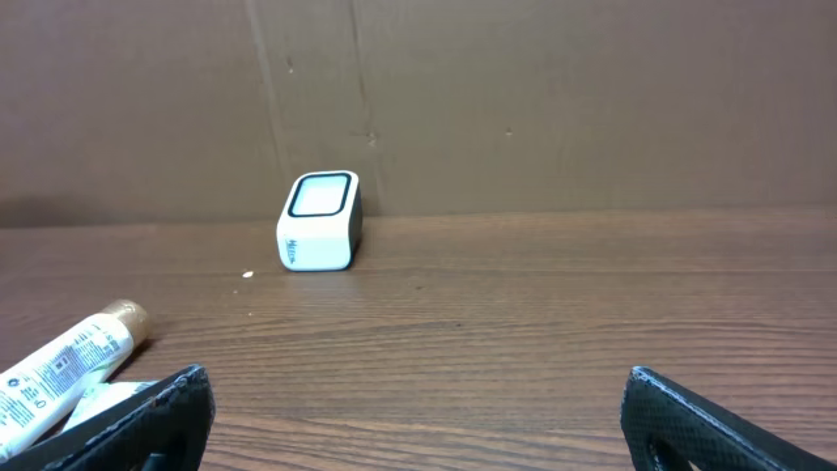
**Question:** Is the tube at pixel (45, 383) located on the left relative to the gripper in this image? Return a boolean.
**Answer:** True

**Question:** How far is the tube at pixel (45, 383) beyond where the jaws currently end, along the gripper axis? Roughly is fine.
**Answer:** 17 centimeters.

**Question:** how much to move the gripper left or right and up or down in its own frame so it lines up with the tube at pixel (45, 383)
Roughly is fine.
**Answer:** 29 centimeters left / 17 centimeters down.

